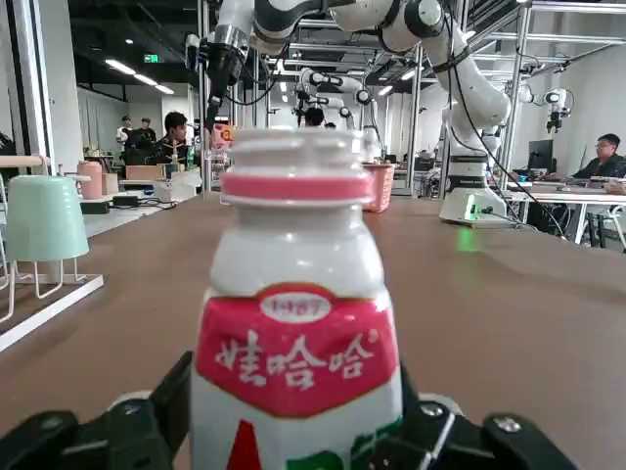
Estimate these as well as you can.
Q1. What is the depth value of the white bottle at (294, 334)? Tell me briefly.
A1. 83 mm.

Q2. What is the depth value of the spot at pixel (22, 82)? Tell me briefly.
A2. 593 mm.

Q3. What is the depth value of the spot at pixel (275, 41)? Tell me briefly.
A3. 878 mm.

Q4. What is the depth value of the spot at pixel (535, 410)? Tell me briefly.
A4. 298 mm.

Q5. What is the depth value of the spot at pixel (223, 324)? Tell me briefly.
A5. 88 mm.

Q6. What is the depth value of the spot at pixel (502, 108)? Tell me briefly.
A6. 1040 mm.

